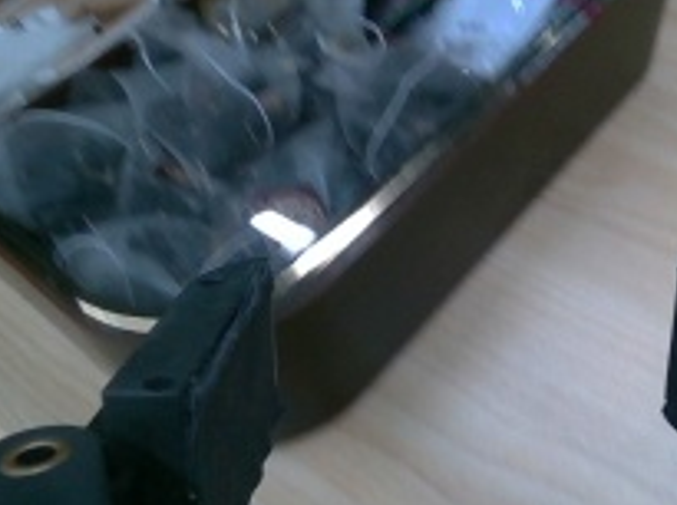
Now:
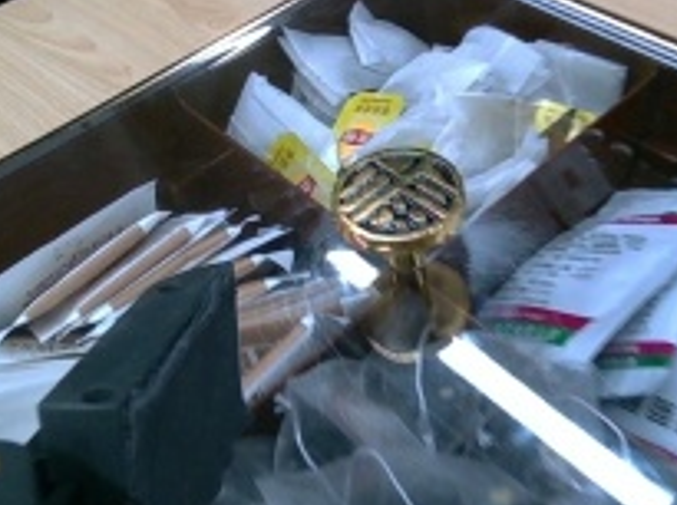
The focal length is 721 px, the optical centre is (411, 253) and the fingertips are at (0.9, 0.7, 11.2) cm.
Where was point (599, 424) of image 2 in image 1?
[361, 22]
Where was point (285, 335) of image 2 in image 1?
[136, 4]
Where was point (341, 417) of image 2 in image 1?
[178, 42]
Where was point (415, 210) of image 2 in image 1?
out of view
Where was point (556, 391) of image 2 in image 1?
[332, 6]
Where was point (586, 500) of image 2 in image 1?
[349, 60]
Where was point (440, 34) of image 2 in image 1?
out of view
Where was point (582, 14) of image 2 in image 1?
out of view
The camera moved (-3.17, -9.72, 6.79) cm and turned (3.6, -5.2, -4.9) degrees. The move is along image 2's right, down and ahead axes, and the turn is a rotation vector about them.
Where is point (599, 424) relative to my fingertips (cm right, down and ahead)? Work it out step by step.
Same point in image 1: (361, 22)
Lens distortion: small
Without the rotation = (361, 22) rotated by (-3.6, 5.2, 4.9) degrees = (444, 71)
Shift in y = 71 - 424 = -353 px
Pixels from centre = 71 - 253 = -182 px
Depth = (focal length * move down - pixels from centre * move ahead) / shift = (721 * (-9.72) - (-182) * 6.79) / (-353) = (-7008.12 - (-1235.78)) / (-353) = -5772.34 / (-353) = 16.4 cm
Right of the camera = (x - centre x) * depth / focal length = (599 - 411) * 16.4 / 721 = 4.3 cm
Down from the camera = (y - centre y) * depth / focal length = (424 - 253) * 16.4 / 721 = 3.9 cm
From the fingertips = (right, down, depth) - fingertips = (4.3, 3.9, 16.4) - (0.9, 0.7, 11.2) = (3.4, 3.2, 5.2) cm
Between the fingers? no
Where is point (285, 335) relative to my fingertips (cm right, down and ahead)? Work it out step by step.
Same point in image 1: (136, 4)
Lens distortion: small
Without the rotation = (136, 4) rotated by (-3.6, 5.2, 4.9) degrees = (232, 41)
Shift in y = 41 - 335 = -294 px
Pixels from centre = 41 - 253 = -212 px
Depth = (focal length * move down - pixels from centre * move ahead) / shift = (721 * (-9.72) - (-212) * 6.79) / (-294) = (-7008.12 - (-1439.48)) / (-294) = -5568.64 / (-294) = 18.9 cm
Right of the camera = (x - centre x) * depth / focal length = (285 - 411) * 18.9 / 721 = -3.3 cm
Down from the camera = (y - centre y) * depth / focal length = (335 - 253) * 18.9 / 721 = 2.1 cm
From the fingertips = (right, down, depth) - fingertips = (-3.3, 2.1, 18.9) - (0.9, 0.7, 11.2) = (-4.2, 1.4, 7.7) cm
Between the fingers? no
